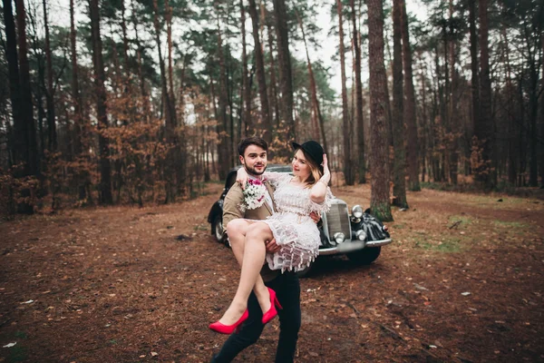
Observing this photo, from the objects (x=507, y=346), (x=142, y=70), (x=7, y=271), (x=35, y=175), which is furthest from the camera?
(x=142, y=70)

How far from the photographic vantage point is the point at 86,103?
13.8 m

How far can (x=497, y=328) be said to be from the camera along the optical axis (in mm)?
3213

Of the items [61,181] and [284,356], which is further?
[61,181]

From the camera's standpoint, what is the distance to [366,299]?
409 cm

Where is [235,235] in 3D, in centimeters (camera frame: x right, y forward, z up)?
(-23, 187, -34)

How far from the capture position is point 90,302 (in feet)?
12.9

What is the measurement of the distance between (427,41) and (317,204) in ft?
71.0

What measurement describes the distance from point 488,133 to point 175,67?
22431mm

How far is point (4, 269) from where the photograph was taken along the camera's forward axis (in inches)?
199

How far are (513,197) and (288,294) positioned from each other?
47.6 feet

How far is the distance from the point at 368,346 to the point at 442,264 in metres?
3.09

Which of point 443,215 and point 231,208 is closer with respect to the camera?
point 231,208

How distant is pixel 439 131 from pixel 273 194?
1983 centimetres

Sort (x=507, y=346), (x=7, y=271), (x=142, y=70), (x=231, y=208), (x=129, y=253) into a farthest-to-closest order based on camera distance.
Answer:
1. (x=142, y=70)
2. (x=129, y=253)
3. (x=7, y=271)
4. (x=507, y=346)
5. (x=231, y=208)

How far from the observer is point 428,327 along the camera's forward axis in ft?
10.8

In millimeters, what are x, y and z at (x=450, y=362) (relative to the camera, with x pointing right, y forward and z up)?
(1618, 2666, -1643)

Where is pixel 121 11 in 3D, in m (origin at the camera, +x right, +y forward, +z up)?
(-8.23, 16.09, 9.32)

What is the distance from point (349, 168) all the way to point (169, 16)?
14445 millimetres

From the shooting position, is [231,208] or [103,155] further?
[103,155]

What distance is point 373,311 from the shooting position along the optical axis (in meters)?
3.72

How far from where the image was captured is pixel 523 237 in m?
6.63

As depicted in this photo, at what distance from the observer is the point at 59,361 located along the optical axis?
2691mm
